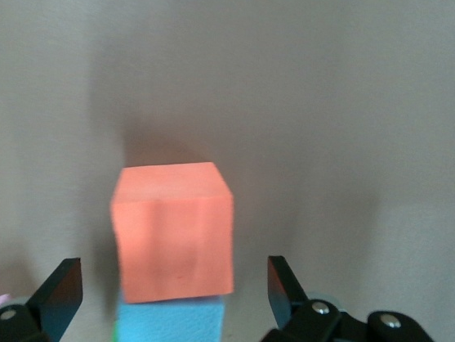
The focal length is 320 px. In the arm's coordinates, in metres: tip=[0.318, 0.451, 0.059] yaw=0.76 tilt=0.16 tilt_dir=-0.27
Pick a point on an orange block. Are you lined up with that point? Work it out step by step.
Orange block: at (173, 231)
Going straight down, the gripper lands at: (174, 259)
Gap right in the picture ≈ 0.000 m
Gap up in the picture ≈ 0.016 m
Picture right, in the arm's axes = (cos(yaw), sin(yaw)) = (cos(0.76), sin(0.76)) = (0.725, 0.689)
Picture up, in the arm's axes = (-sin(yaw), cos(yaw)) = (-0.689, 0.725)
Move = gap right * picture right + gap up * picture up = 0.000 * (0.725, 0.689) + 0.016 * (-0.689, 0.725) = (-0.011, 0.012) m
New position = tip + move = (0.318, 0.451) + (-0.011, 0.012) = (0.307, 0.463) m
Distance to move = sqrt((-0.011)^2 + 0.012^2) = 0.016 m
Lined up (within 0.02 m)? 0.016 < 0.02, so yes
